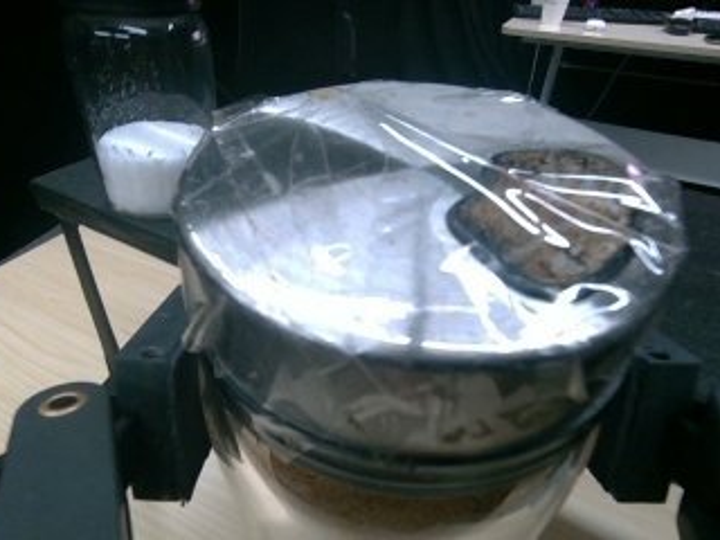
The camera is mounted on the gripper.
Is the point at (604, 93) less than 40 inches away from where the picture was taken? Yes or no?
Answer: No
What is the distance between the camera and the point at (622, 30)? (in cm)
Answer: About 143.5 centimeters.
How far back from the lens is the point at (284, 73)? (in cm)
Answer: Somewhere near 188.1 centimeters.
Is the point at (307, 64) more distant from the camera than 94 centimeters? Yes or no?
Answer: Yes
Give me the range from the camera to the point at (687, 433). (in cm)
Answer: That's 7.3 centimeters.
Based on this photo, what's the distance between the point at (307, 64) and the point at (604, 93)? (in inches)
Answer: I'd say 52.8 inches.
